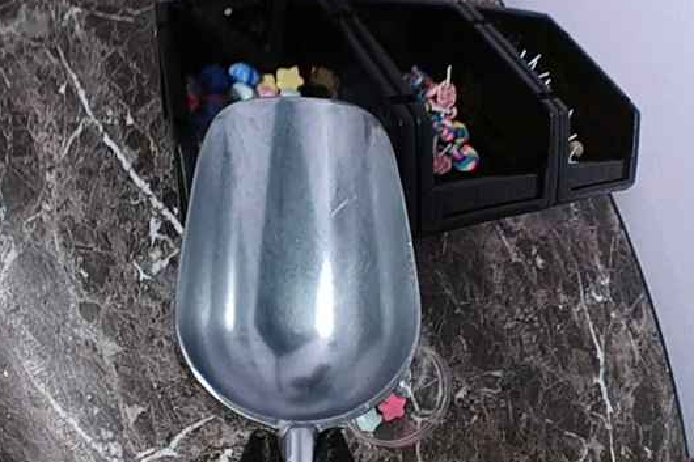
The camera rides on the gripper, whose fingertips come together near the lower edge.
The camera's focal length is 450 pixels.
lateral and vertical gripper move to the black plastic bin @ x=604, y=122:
27.1 centimetres right, 2.6 centimetres up
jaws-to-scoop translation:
0.1 centimetres right, 2.7 centimetres up, 2.2 centimetres forward
